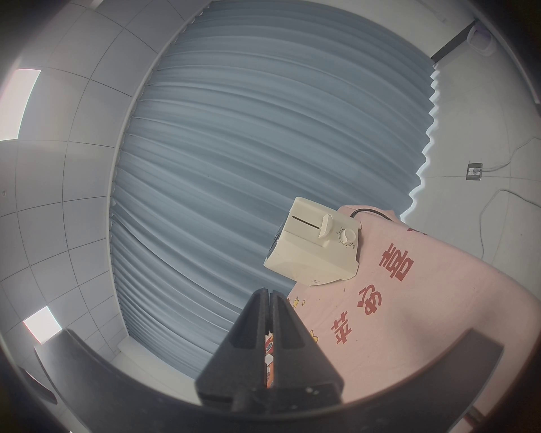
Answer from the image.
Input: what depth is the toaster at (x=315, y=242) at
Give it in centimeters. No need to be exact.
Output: Approximately 25cm.
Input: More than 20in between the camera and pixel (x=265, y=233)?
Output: Yes.
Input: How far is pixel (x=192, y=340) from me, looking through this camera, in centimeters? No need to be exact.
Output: Approximately 144cm.
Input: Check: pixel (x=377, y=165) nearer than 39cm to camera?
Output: No.
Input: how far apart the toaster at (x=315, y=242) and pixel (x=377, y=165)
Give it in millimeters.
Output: Approximately 961mm.
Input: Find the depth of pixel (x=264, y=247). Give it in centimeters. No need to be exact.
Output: Approximately 103cm.
